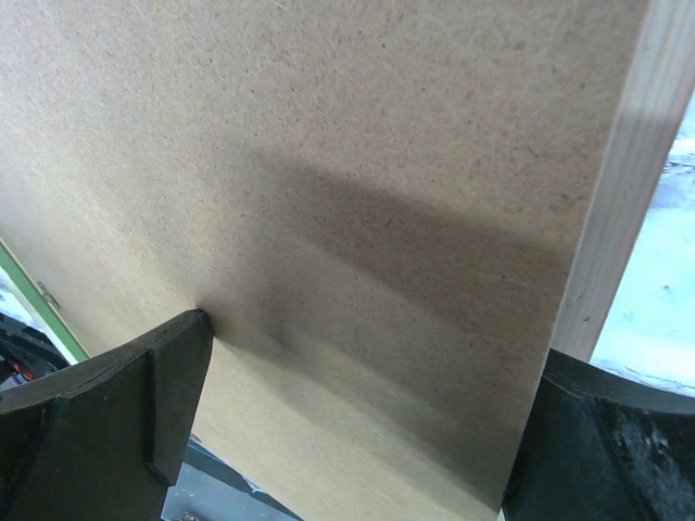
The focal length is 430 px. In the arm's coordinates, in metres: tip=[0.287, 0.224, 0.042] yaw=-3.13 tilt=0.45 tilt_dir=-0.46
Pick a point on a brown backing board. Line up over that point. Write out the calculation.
Brown backing board: pixel (358, 179)
Spot straight below the gripper: (333, 319)
Gap right in the picture: about 0.021 m
Gap up in the picture: about 0.072 m
Picture right, in the arm's axes = (cos(yaw), sin(yaw)) = (cos(-3.13), sin(-3.13)) = (-1.000, -0.012)
Picture up, in the arm's axes = (-sin(yaw), cos(yaw)) = (0.012, -1.000)
Move = gap right * picture right + gap up * picture up = 0.021 * (-1.000, -0.012) + 0.072 * (0.012, -1.000) = (-0.020, -0.072) m
Target = tip + move = (0.287, 0.224) + (-0.020, -0.072) = (0.267, 0.152) m
Length of the move = sqrt((-0.020)^2 + (-0.072)^2) = 0.075 m
Already lined up (within 0.02 m)? 0.075 >= 0.02, so no
